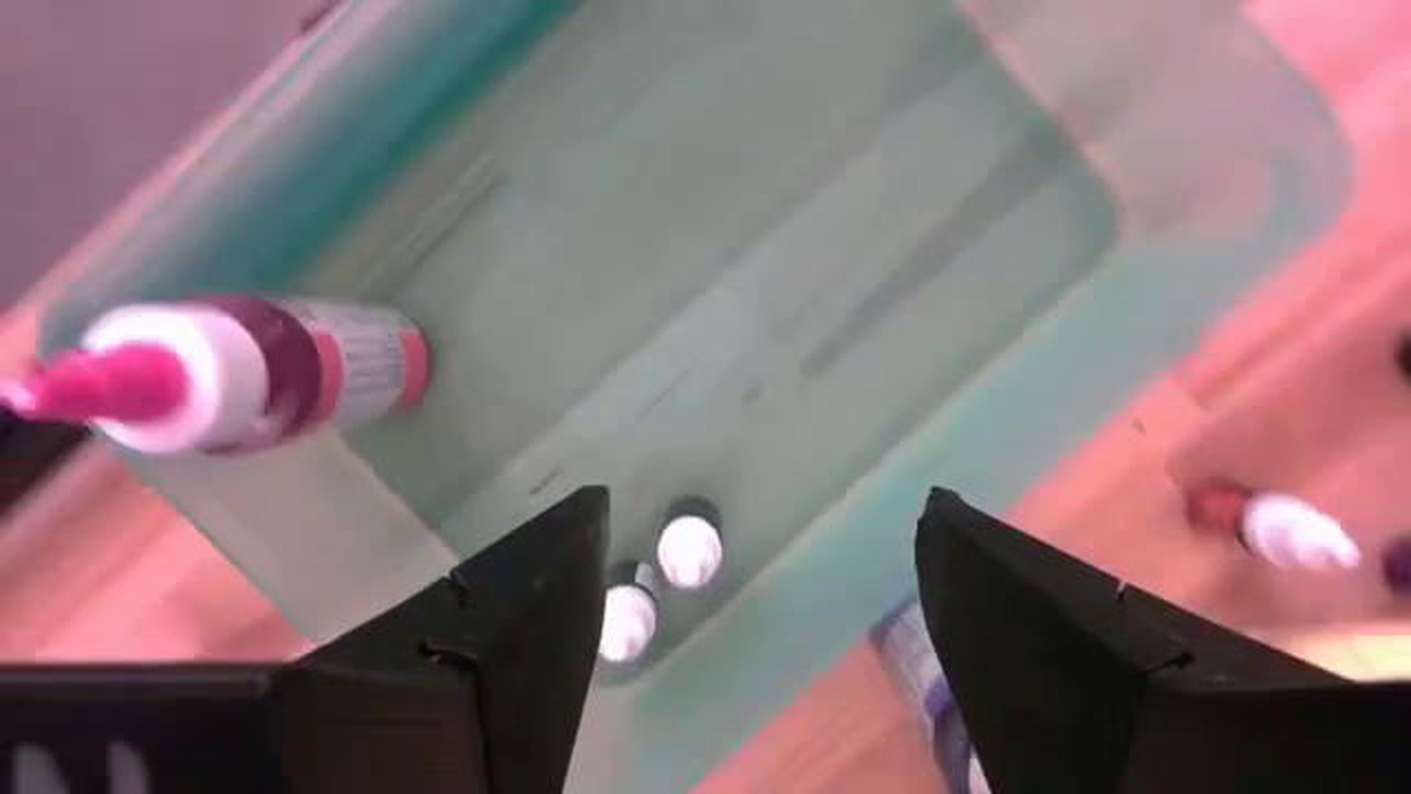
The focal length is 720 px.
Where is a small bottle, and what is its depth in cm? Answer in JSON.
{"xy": [212, 376], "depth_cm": 13.0}
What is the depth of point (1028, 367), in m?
0.227
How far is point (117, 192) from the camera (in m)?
0.220
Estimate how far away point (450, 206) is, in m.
0.219
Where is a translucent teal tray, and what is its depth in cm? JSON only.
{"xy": [790, 287], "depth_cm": 22.4}
